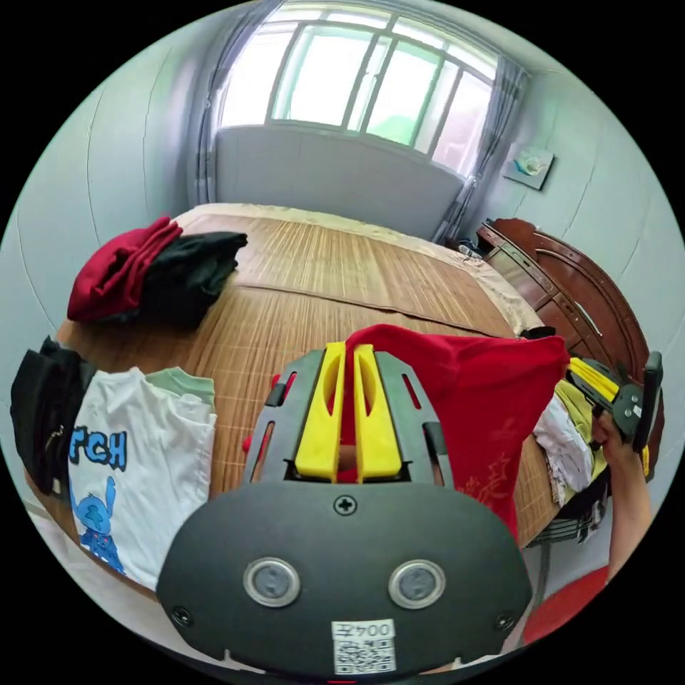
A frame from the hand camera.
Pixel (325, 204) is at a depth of 5.2 feet.
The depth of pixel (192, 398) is 0.8 feet.
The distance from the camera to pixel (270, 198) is 4.8 feet.
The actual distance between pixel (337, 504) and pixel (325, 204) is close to 6.8 feet.
